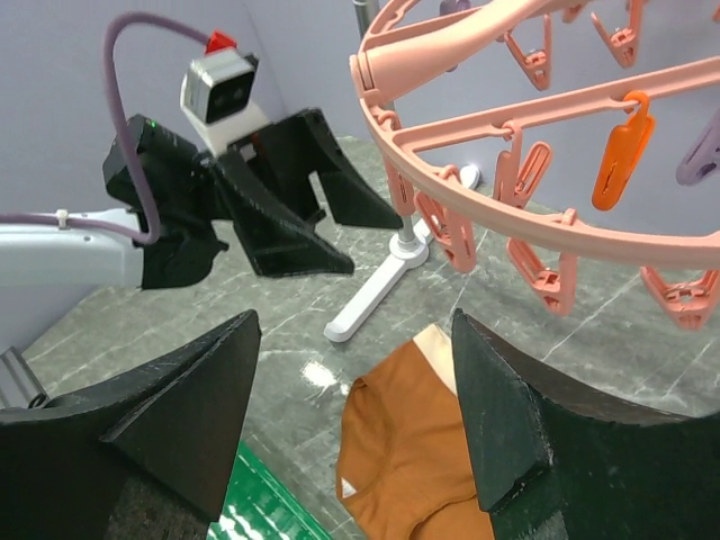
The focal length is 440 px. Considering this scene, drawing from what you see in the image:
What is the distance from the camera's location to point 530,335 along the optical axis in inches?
22.72

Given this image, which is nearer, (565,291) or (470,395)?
(470,395)

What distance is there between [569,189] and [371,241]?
0.31 meters

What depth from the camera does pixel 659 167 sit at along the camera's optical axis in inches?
20.85

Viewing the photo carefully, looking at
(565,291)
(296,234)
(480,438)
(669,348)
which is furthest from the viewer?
(669,348)

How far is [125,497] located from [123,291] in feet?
2.73

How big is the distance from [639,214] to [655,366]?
20.5 cm

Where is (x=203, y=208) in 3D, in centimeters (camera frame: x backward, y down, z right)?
(-40.0, -5.4, -15.0)

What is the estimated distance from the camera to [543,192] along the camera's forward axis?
0.68 metres

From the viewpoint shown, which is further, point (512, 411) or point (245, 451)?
point (245, 451)

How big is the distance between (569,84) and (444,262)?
0.29 meters

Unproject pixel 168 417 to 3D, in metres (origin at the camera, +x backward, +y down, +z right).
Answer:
(-0.084, 0.029, -0.038)

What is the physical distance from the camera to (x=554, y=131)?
590 millimetres

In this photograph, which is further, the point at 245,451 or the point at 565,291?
the point at 245,451

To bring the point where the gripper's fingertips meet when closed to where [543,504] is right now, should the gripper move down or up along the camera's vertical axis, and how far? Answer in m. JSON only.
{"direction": "down", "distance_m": 0.019}

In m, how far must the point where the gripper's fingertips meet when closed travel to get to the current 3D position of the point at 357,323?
0.49

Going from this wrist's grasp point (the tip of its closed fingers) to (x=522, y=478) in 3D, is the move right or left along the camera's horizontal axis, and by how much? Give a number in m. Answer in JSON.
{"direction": "right", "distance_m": 0.033}

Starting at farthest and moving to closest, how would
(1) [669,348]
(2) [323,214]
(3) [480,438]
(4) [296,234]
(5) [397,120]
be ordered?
(1) [669,348]
(2) [323,214]
(4) [296,234]
(5) [397,120]
(3) [480,438]

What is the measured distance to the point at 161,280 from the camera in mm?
415

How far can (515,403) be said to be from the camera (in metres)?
0.08

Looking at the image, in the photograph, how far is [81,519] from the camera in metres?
0.06

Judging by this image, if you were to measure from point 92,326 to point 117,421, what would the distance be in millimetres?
828

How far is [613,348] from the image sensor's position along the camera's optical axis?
544 mm

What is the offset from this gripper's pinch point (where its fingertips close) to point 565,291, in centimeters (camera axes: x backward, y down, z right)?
(-8.4, -0.6, 10.9)

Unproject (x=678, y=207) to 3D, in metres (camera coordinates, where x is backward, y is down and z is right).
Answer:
(-0.550, -0.076, 0.390)

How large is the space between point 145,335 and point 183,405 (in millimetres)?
719

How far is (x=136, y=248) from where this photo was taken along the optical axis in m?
0.39
